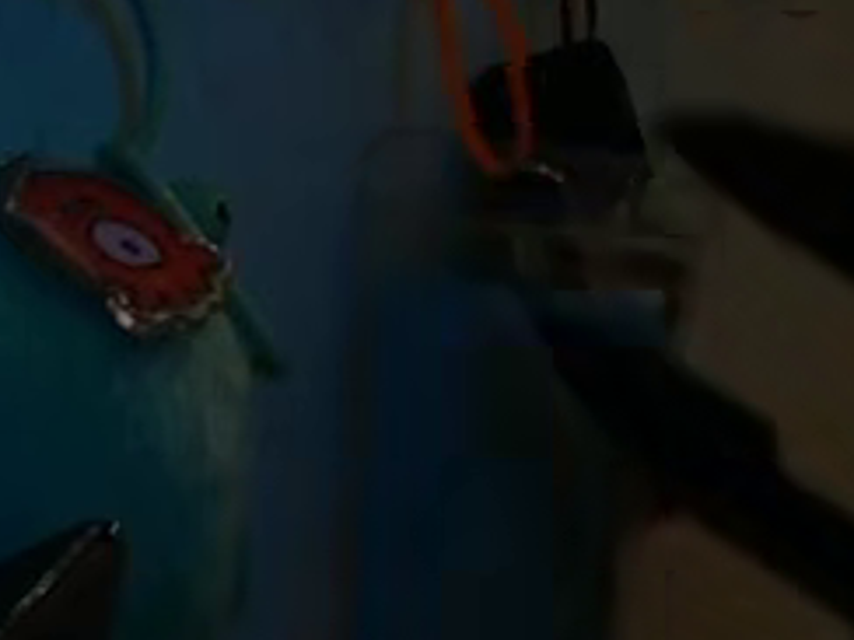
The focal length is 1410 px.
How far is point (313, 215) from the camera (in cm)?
24.1
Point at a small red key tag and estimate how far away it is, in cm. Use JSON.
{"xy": [155, 278], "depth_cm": 17.5}
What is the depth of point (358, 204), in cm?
24.8
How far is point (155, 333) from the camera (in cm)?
17.2
